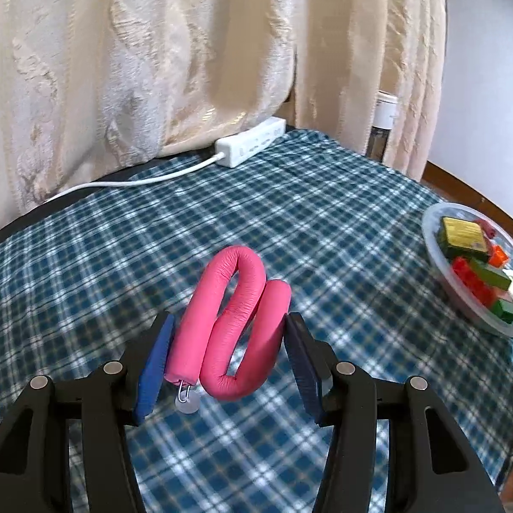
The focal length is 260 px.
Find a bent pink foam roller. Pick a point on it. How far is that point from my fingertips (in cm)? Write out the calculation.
Where the fingertips would meet: pixel (227, 317), depth ≈ 13.1 cm
Bent pink foam roller: pixel (204, 343), depth ≈ 10.6 cm
Ahead = object depth - fingertip depth = 10.6 - 13.1 = -2.5 cm
Right of the fingertips ≈ -1.0 cm
Down from the fingertips ≈ 0.5 cm
Total distance = √(ahead² + right² + down²) = √((-2.5)² + (-1.0)² + 0.5²) = 2.7 cm
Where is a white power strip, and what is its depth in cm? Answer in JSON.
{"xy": [237, 148], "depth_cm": 39.0}
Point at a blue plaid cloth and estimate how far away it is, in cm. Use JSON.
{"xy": [56, 301], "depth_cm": 22.2}
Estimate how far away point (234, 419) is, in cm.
15.0
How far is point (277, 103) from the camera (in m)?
0.390
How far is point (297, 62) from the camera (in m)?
0.445
